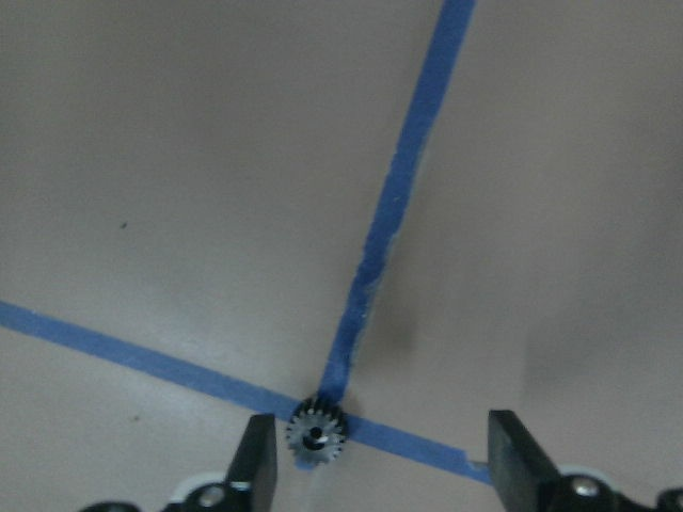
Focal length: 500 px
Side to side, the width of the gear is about 2.1 cm.
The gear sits 18.5 cm from the camera.
